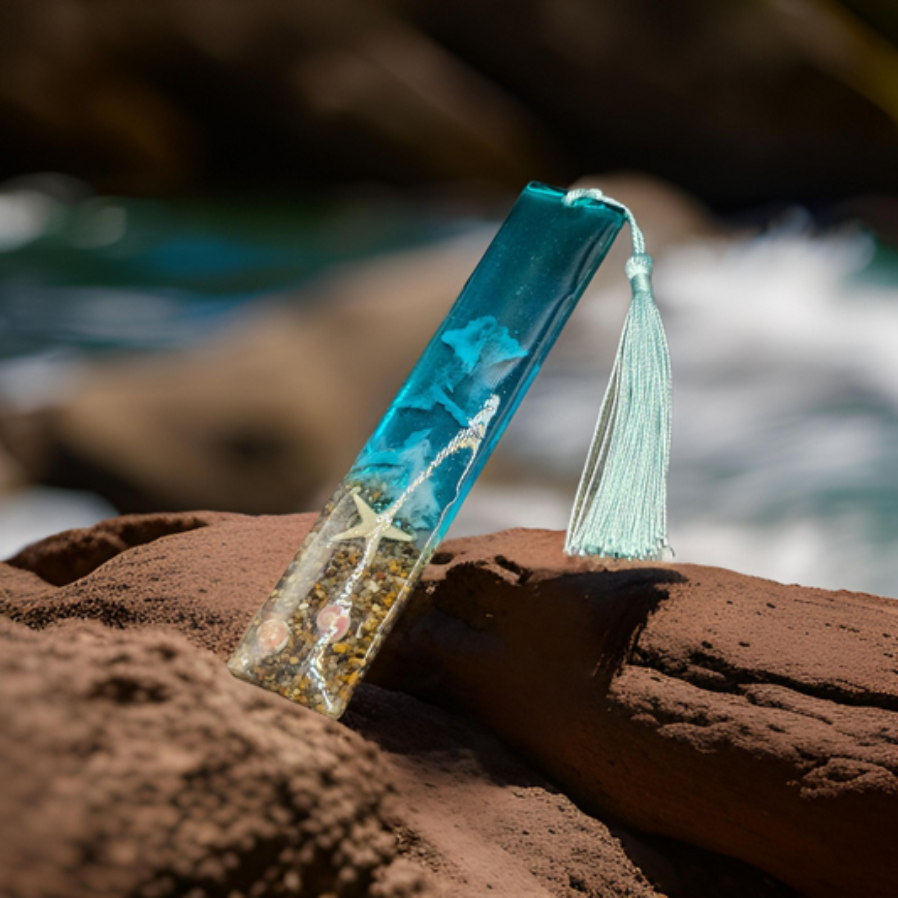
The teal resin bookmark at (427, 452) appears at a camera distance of 0.285 metres.
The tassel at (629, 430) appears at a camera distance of 0.315 metres.
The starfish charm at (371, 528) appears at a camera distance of 0.279 metres.
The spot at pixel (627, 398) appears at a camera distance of 0.316 metres.
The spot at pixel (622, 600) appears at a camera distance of 0.289 metres.
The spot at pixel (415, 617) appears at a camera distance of 0.317 metres.
